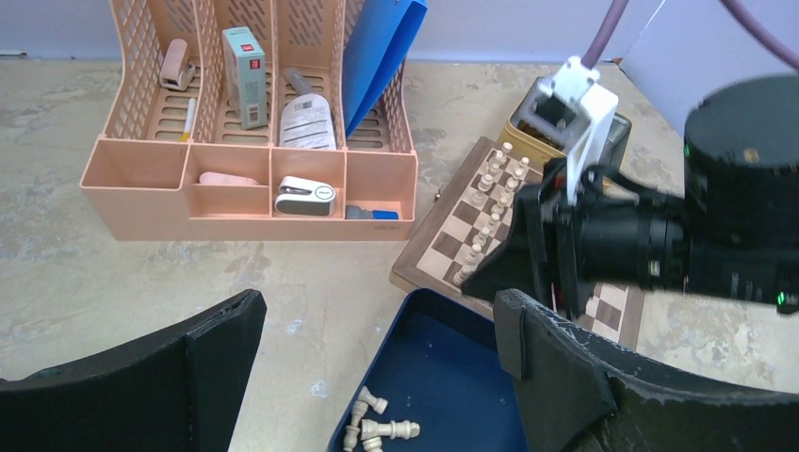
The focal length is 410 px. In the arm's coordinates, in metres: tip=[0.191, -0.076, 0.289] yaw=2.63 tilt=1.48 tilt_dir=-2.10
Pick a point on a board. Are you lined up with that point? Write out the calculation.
Board: at (428, 264)
Spot straight below the gripper: (338, 425)
Gap right in the image: about 0.087 m
Gap up in the image: about 0.180 m
Image right, in the arm's axes = (cos(yaw), sin(yaw)) = (cos(2.63), sin(2.63)) = (-0.872, 0.490)
Image up, in the arm's axes = (-sin(yaw), cos(yaw)) = (-0.490, -0.872)
Move = gap right * image right + gap up * image up = 0.087 * (-0.872, 0.490) + 0.180 * (-0.490, -0.872) = (-0.164, -0.114) m
Target = tip + move = (0.191, -0.076) + (-0.164, -0.114) = (0.027, -0.190) m
Distance to move = sqrt((-0.164)^2 + (-0.114)^2) = 0.200 m
Lined up (within 0.02 m)? 0.200 >= 0.02, so no
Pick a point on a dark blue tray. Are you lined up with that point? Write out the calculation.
Dark blue tray: at (442, 381)
Spot straight below the gripper: (338, 425)
Gap right in the image: about 0.104 m
Gap up in the image: about 0.056 m
Image right, in the arm's axes = (cos(yaw), sin(yaw)) = (cos(2.63), sin(2.63)) = (-0.872, 0.490)
Image up, in the arm's axes = (-sin(yaw), cos(yaw)) = (-0.490, -0.872)
Move = gap right * image right + gap up * image up = 0.104 * (-0.872, 0.490) + 0.056 * (-0.490, -0.872) = (-0.118, 0.002) m
Target = tip + move = (0.191, -0.076) + (-0.118, 0.002) = (0.073, -0.074) m
Distance to move = sqrt((-0.118)^2 + 0.002^2) = 0.118 m
Lined up (within 0.02 m)? 0.118 >= 0.02, so no
